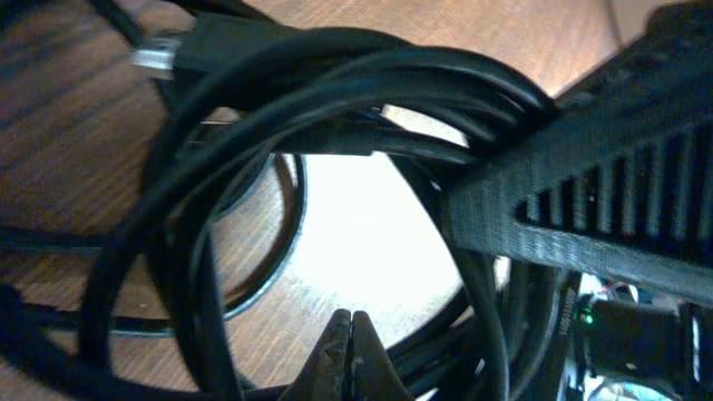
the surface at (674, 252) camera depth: 3.0 inches
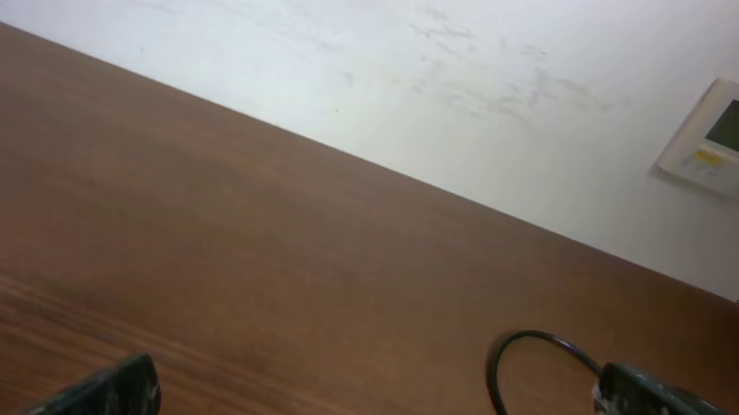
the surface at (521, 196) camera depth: 24.6 inches
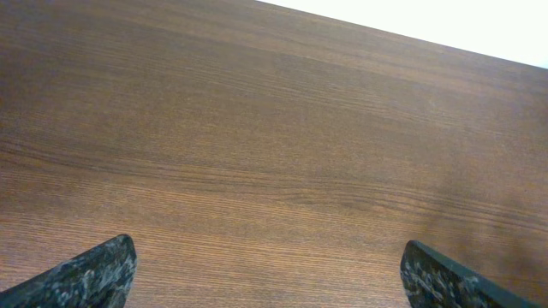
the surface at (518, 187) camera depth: 17.3 inches
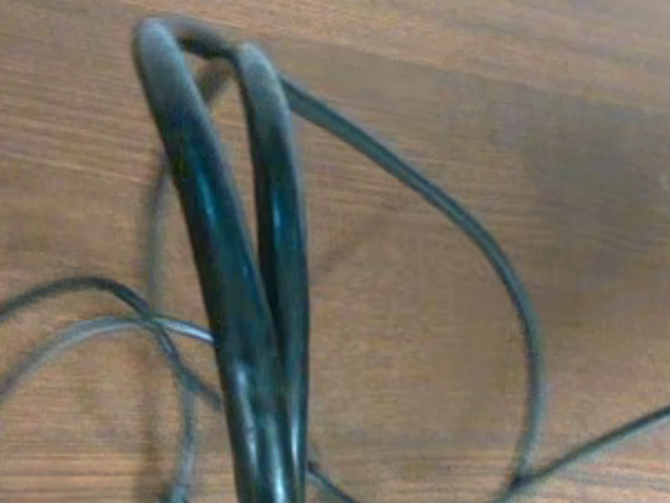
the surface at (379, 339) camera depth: 15.8 inches
